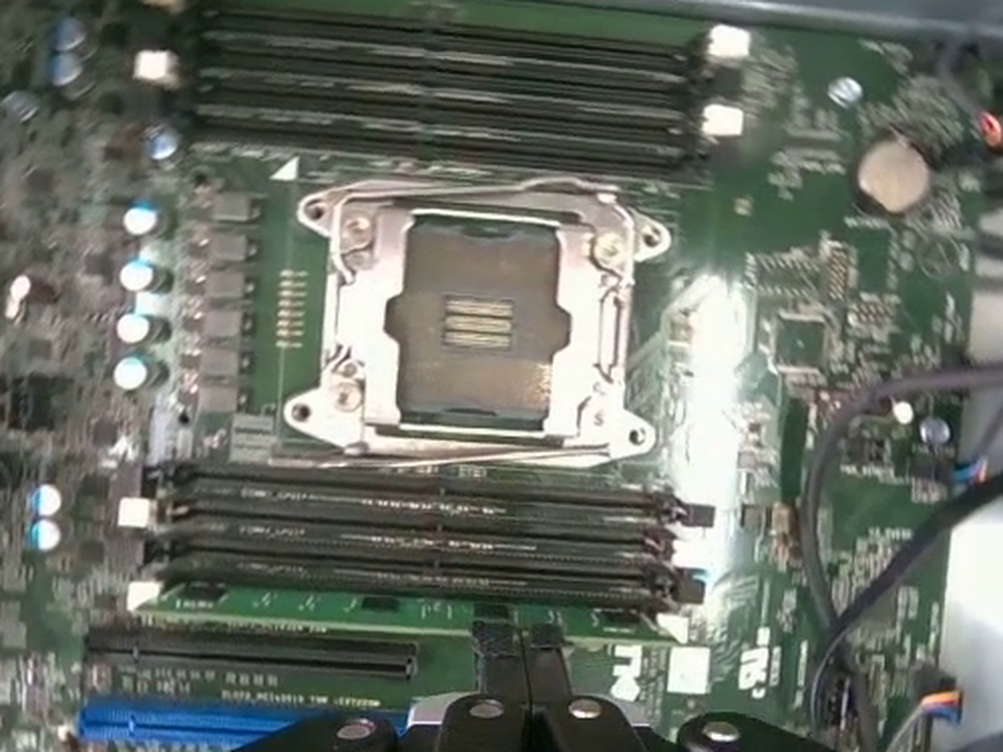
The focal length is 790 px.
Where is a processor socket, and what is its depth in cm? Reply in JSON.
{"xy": [477, 314], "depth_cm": 22.1}
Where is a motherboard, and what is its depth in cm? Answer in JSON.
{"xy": [388, 326], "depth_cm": 21.9}
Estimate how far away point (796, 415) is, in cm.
22.9
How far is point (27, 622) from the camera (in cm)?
22.1
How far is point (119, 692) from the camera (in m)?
0.22
